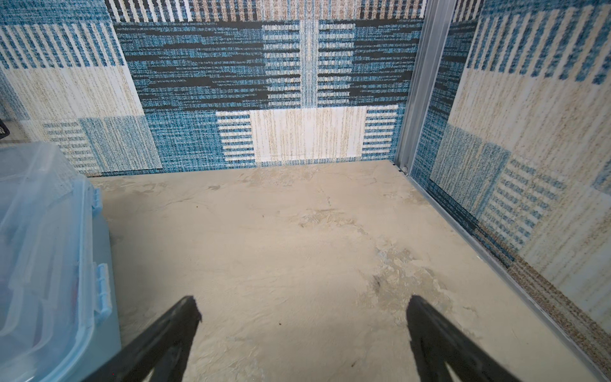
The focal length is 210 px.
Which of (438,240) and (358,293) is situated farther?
(438,240)

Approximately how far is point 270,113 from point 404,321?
16.00 inches

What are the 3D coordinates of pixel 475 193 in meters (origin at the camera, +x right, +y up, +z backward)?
(0.281, -0.008, -0.349)

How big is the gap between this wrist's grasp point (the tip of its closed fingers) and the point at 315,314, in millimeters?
138

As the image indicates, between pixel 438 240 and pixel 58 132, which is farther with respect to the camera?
pixel 58 132

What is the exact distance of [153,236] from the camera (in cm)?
30.2

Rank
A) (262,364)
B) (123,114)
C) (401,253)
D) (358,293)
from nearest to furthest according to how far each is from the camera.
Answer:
(262,364)
(358,293)
(401,253)
(123,114)

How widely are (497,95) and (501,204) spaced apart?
14.5 cm

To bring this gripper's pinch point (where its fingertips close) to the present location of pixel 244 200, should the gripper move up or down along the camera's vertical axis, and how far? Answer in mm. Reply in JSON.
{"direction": "up", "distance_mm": 32}

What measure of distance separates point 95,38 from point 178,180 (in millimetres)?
264

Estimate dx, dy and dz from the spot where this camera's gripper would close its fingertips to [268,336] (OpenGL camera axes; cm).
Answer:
(-3.0, -7.7, -10.4)

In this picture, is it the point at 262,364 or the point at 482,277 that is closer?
the point at 262,364

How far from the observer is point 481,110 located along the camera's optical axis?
0.326 m

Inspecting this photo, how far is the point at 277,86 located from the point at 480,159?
376 millimetres

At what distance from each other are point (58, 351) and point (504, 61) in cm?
50.8

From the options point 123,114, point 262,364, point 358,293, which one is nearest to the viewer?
point 262,364

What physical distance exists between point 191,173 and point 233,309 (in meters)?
0.318

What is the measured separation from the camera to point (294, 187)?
400mm

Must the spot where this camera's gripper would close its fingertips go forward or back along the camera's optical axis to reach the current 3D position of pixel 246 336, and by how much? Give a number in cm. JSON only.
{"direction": "forward", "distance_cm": 10.4}

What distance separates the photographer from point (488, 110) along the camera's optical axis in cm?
31.6

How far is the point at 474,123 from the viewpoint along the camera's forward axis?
0.341 m

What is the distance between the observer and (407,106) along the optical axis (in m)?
0.470

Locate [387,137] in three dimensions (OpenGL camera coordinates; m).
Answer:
(0.200, 0.111, -0.507)

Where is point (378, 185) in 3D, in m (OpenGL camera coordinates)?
(0.142, 0.004, -0.402)

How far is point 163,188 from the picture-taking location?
0.403 meters

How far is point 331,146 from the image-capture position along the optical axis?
50.6 centimetres

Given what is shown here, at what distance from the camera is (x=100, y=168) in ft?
1.571
